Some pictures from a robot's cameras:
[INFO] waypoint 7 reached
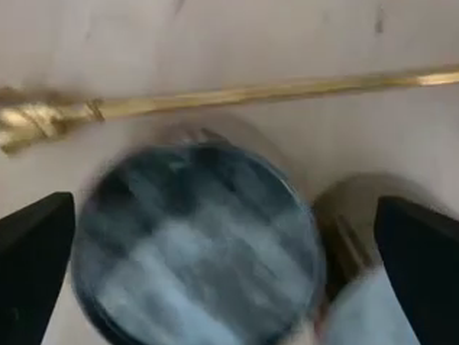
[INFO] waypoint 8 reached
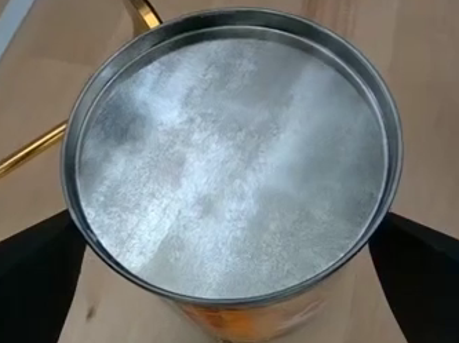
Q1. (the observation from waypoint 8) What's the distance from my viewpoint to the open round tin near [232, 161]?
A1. around 3.8 inches

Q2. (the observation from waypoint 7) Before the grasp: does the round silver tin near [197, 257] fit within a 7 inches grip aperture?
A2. yes

